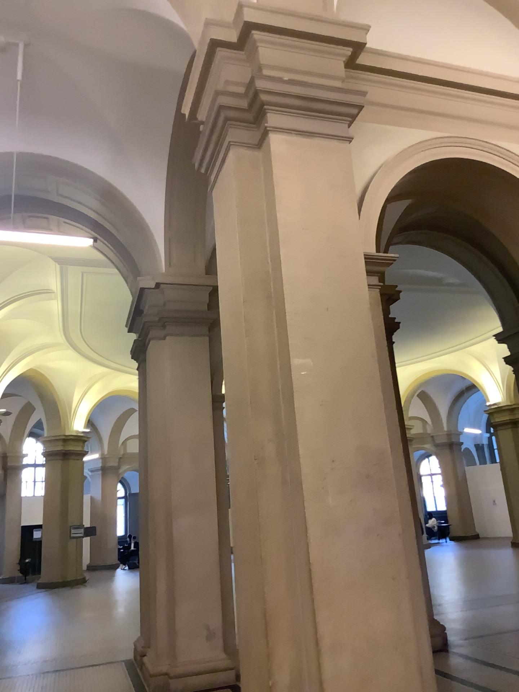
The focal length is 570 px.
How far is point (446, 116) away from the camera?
4211mm

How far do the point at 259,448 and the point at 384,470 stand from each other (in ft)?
2.21

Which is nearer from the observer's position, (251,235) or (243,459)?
(243,459)

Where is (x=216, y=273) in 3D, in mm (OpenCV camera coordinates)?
(-270, -420, 3674)

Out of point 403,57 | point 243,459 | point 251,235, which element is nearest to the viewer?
point 243,459

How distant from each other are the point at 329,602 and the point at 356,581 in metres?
0.17

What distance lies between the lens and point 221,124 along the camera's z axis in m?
3.71

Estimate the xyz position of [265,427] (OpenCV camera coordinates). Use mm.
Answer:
(36, 479, 3105)

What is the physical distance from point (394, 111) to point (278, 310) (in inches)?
75.3

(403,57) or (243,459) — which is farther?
(403,57)

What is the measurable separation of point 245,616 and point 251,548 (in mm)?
322

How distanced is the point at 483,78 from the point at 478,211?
989 mm

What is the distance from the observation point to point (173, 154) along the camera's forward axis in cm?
452

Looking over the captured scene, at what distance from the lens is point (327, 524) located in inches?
112

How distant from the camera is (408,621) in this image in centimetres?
283

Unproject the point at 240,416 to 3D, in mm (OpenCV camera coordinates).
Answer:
(-104, 456, 3367)

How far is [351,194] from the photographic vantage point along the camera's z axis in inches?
140

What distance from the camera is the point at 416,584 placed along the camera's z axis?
2.90 m

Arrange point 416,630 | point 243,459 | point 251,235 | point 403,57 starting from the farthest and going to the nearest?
point 403,57, point 251,235, point 243,459, point 416,630

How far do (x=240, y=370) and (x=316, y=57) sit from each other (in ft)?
6.91

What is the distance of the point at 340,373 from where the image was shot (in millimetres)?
3107

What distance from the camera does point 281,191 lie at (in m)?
3.40
